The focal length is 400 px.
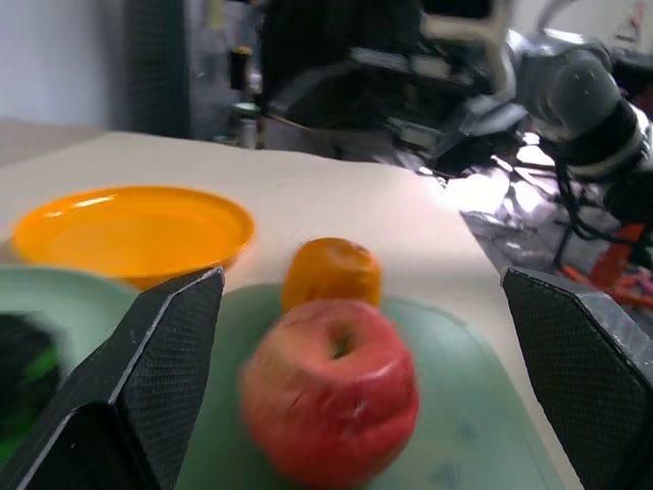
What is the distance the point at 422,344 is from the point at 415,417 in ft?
0.366

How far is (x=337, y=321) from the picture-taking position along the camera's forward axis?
0.183m

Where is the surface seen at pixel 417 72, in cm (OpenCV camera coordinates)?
(4.7, -8.9, 20.5)

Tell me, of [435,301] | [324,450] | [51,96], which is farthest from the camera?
[51,96]

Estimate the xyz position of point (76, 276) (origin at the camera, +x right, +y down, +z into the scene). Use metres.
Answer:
(-0.169, 0.020, 0.268)

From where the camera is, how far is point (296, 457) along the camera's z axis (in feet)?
0.506

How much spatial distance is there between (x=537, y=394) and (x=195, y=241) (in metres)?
0.345

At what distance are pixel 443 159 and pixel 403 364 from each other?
8.6 centimetres

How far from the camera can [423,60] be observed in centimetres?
20.5

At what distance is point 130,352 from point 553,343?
78 mm

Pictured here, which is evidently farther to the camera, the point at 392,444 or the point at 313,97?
the point at 313,97

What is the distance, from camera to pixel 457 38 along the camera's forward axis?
7.73 inches

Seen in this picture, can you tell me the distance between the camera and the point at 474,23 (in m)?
0.190

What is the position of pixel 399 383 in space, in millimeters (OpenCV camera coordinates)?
(29, 55, 161)

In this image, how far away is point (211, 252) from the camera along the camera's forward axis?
1.205ft

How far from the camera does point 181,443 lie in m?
0.073

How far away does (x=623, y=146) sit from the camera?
0.297 m

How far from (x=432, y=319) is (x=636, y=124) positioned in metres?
0.209

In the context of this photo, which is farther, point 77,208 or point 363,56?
point 77,208

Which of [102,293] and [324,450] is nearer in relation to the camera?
[324,450]

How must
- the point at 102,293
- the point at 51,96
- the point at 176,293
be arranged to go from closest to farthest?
the point at 176,293 → the point at 102,293 → the point at 51,96

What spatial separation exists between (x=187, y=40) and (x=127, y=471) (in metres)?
1.220

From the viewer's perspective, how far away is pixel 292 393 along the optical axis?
0.500ft
